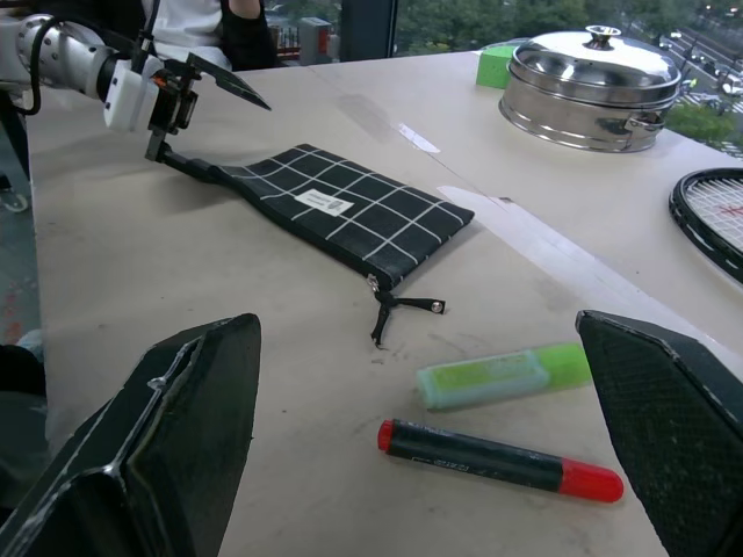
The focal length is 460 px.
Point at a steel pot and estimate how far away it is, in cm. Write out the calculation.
Pixel: (592, 76)
Edge pixels: (507, 71), (673, 103)
Size in the image = sqrt((673 - 507)^2 + (103 - 71)^2) = 169 px
Actual size: about 19.8 cm
Distance = focal length * actual size / size in the image = 460 * 19.8 / 169 = 53.9 cm
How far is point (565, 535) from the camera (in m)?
0.20
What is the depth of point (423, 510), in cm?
20.7
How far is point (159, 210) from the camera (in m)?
0.38
